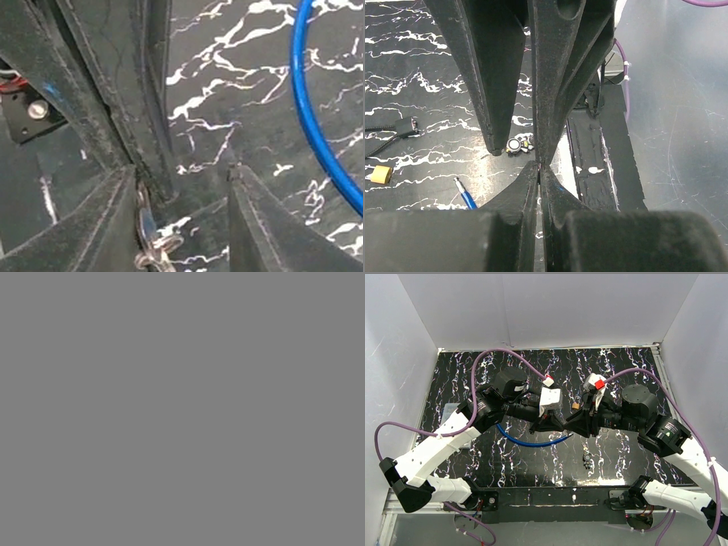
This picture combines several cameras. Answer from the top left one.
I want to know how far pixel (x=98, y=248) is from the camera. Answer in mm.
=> 93 millimetres, roughly.
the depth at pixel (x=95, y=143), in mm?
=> Around 149 millimetres.
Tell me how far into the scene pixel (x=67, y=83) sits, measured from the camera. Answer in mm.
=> Close to 135 millimetres.
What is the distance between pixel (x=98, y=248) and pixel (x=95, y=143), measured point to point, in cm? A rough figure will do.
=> Around 6 centimetres.
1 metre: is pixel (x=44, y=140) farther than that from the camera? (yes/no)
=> No
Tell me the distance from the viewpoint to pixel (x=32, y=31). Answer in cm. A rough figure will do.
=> Depth: 12 centimetres.
